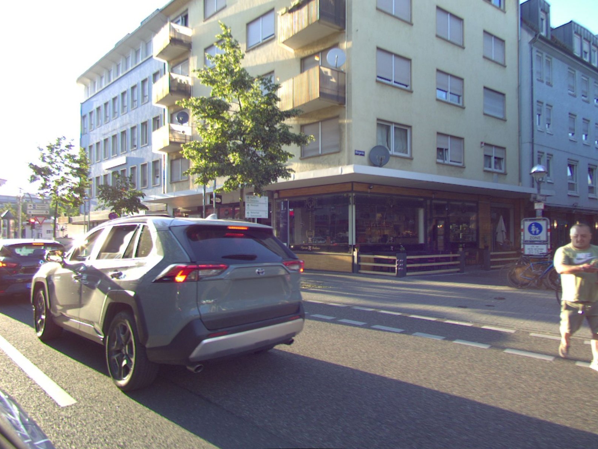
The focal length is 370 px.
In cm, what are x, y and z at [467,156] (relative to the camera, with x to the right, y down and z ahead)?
(880, -341, 1920)

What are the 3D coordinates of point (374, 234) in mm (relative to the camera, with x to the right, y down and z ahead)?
(4514, 601, 22134)

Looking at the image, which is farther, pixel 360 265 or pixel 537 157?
pixel 537 157

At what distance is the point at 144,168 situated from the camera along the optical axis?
2797 centimetres

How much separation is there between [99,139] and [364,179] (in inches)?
1119

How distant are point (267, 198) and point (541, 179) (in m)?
18.2

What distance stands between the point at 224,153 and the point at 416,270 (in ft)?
31.2

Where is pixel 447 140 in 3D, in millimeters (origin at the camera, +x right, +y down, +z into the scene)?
(7459, -4074, 18547)

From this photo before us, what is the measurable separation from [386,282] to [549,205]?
556 inches

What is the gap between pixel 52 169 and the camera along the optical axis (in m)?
26.9

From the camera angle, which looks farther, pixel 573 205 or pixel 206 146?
pixel 573 205

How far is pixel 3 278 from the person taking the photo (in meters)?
7.94

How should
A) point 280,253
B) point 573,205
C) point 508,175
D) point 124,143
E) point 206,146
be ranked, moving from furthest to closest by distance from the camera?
point 124,143
point 573,205
point 508,175
point 206,146
point 280,253

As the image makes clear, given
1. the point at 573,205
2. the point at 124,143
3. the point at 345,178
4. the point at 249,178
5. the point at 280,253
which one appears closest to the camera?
the point at 280,253

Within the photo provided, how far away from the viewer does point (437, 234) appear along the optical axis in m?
18.7

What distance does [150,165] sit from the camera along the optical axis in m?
27.0

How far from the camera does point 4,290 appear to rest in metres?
7.89

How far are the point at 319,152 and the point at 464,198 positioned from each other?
26.8 ft

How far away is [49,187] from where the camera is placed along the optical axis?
2648cm

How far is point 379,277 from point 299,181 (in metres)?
4.86

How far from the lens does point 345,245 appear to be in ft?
59.6

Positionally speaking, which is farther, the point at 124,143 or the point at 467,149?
the point at 124,143

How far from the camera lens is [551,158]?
916 inches
